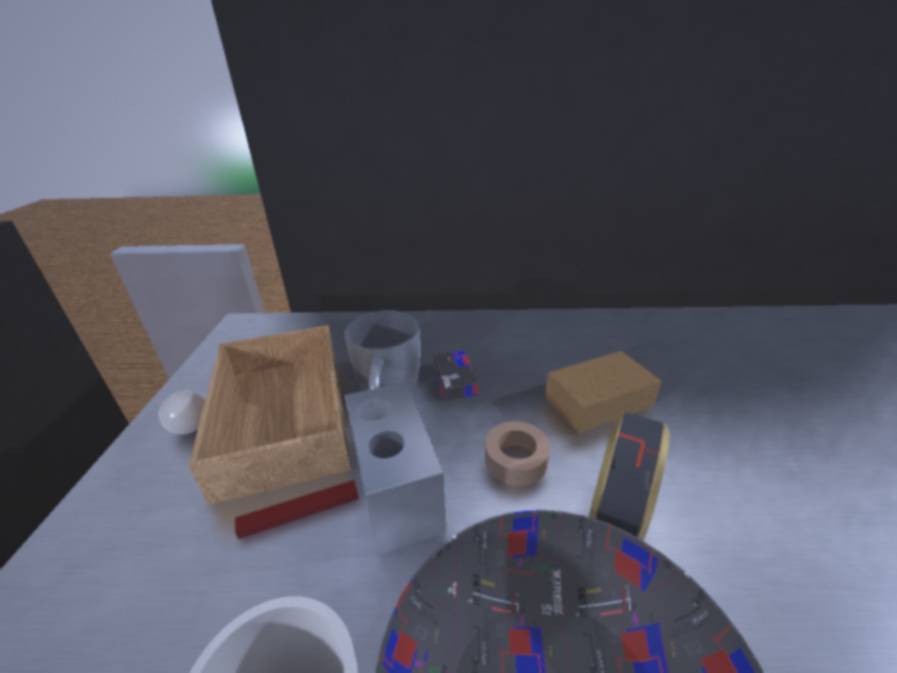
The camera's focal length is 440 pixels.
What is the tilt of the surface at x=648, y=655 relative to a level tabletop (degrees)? 36°
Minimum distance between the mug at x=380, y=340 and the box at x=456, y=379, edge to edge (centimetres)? 1.7 cm
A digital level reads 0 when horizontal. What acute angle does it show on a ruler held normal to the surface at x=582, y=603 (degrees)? 55°
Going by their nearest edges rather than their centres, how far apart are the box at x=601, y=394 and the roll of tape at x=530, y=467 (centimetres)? 3.9 cm
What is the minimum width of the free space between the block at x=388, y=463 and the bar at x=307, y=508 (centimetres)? 0.5 cm
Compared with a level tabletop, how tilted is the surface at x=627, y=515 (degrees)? 76°
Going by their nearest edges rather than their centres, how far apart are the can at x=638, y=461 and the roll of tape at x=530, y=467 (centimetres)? 4.1 cm
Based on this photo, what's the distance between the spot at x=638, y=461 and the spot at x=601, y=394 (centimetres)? 12.8 cm
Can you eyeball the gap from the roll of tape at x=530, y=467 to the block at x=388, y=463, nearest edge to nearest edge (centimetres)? 5.1 cm
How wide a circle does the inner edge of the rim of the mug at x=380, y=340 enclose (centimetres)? 6.9 cm
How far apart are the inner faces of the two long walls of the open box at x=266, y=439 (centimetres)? 10.2 cm
